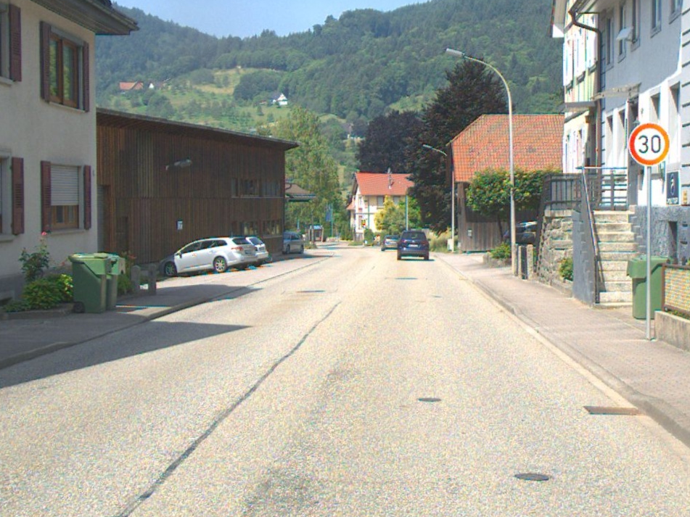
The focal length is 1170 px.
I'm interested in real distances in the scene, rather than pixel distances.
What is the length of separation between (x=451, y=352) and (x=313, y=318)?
5.66 metres

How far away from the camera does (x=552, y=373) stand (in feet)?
43.2

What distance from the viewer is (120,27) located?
2986 cm

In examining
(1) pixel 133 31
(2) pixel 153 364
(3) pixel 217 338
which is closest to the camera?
(2) pixel 153 364

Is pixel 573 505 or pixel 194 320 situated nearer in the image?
pixel 573 505

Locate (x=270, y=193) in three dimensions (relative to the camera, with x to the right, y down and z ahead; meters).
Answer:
(-4.71, -3.99, 75.13)

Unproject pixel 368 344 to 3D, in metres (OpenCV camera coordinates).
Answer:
(0.33, 1.13, 16.13)

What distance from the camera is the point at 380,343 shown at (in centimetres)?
1647

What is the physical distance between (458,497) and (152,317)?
16.3 meters

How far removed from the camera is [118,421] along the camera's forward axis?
9.74 metres

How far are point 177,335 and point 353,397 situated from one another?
26.3ft

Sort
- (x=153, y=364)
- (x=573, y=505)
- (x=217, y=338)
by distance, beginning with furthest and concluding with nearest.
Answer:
(x=217, y=338)
(x=153, y=364)
(x=573, y=505)

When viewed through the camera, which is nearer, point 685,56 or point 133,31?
point 685,56

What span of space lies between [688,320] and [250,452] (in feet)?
27.3

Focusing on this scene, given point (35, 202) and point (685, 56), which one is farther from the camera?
point (35, 202)

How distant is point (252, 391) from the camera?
11390 millimetres

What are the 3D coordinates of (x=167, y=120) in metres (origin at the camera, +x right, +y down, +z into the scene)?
(-8.33, -6.20, 55.51)

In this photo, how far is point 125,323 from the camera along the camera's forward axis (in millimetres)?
21105

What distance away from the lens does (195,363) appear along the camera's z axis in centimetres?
1409

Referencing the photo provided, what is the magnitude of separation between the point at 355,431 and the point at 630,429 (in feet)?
7.41

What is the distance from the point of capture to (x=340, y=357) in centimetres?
1455

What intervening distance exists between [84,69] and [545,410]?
21.4 meters

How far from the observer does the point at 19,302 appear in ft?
72.3
